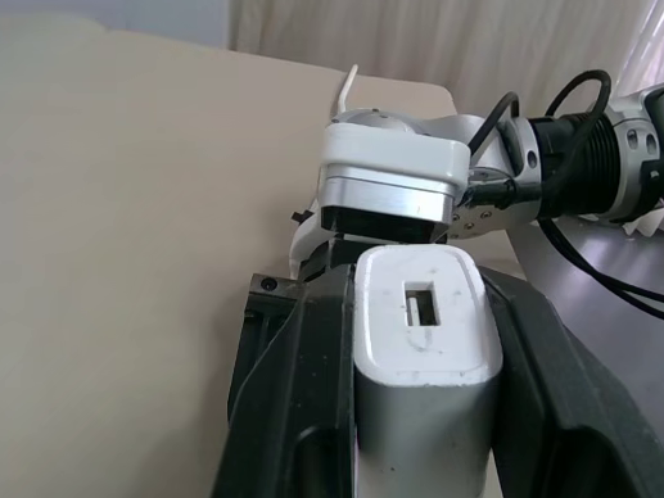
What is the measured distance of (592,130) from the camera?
0.267 m

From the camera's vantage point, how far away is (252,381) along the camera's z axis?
6.9 cm

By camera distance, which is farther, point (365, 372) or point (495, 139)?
point (495, 139)

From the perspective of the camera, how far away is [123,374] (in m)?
0.230

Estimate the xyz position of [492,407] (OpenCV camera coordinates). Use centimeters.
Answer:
(2.4, 2.3, 7.3)

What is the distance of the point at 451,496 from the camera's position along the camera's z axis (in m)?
0.082

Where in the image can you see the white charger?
(423, 366)

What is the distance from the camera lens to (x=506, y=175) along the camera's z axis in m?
0.263

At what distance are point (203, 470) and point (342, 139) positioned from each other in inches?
5.47

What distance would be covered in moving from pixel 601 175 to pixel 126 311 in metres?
0.260

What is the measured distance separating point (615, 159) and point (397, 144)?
0.164 meters

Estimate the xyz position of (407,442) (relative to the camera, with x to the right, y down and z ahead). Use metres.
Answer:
(0.011, 0.029, 0.075)

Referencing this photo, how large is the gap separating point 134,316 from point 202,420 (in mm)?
72

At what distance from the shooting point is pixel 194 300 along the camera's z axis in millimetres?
273

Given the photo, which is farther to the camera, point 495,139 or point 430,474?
point 495,139

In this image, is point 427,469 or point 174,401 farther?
point 174,401

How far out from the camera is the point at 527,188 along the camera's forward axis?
0.867ft

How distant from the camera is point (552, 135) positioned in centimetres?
27.1
